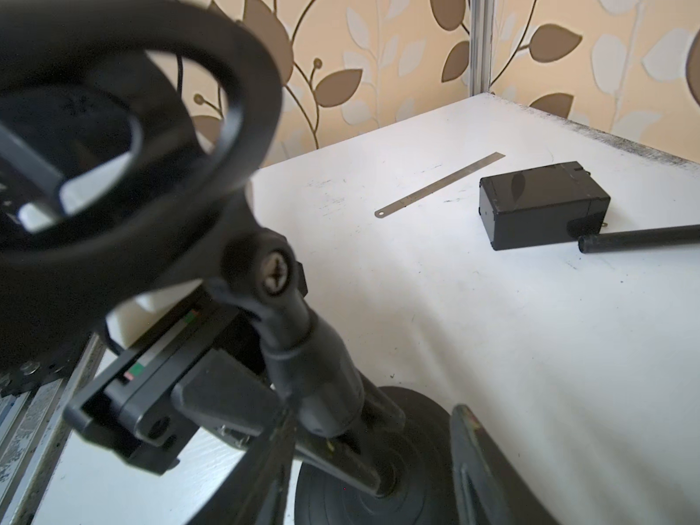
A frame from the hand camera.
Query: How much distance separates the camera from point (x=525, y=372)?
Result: 21.0 centimetres
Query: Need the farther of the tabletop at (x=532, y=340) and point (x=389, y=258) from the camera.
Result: point (x=389, y=258)
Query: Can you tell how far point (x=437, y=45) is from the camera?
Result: 60.5 centimetres
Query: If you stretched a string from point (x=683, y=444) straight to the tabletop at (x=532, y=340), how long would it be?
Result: 9.1 centimetres
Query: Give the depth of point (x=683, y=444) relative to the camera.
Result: 16.0 centimetres
